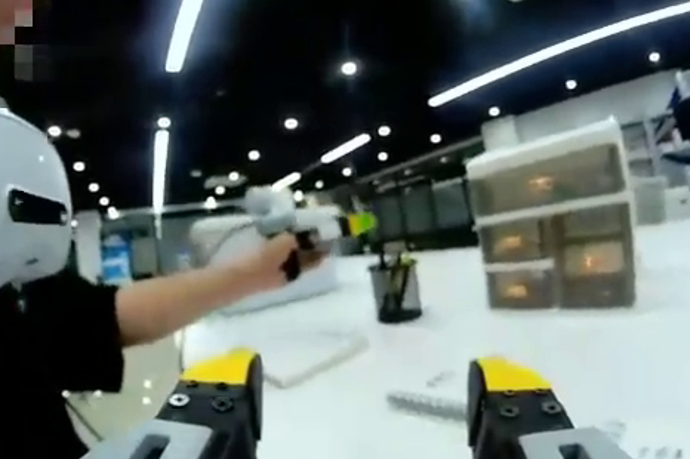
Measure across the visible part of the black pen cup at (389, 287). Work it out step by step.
Physical span: about 7.6 cm
Edges: (373, 290), (418, 283)
Span in pixels = sqrt((418 - 373)^2 + (290 - 283)^2) = 46 px
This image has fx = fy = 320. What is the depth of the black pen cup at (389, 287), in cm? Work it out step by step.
Distance from the camera = focal length * physical span / span in pixels = 320 * 7.6 / 46 = 52.9 cm
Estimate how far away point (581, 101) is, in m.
4.181
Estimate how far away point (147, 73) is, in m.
2.322
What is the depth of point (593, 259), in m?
0.312
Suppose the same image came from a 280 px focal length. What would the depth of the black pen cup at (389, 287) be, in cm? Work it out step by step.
Distance from the camera = focal length * physical span / span in pixels = 280 * 7.6 / 46 = 46.3 cm
